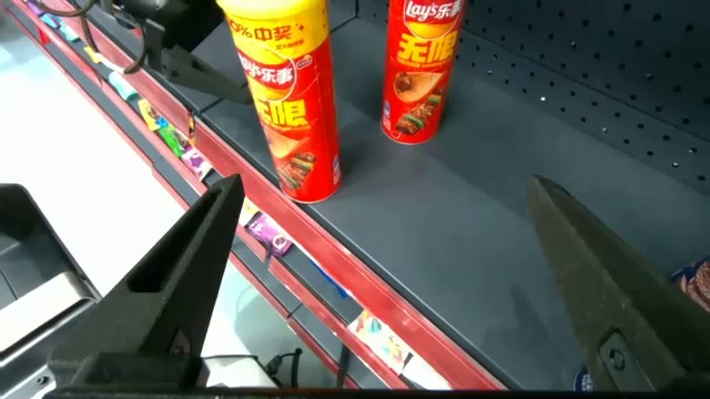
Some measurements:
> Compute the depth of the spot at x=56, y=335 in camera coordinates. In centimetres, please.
I'd say 40.7 centimetres.
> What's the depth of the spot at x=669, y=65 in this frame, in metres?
I'd estimate 0.331 metres.
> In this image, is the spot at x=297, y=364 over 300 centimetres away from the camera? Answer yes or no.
No.
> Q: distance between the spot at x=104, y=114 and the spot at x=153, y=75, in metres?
roughly 1.429 metres
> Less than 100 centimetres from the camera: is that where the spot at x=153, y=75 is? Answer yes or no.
Yes.
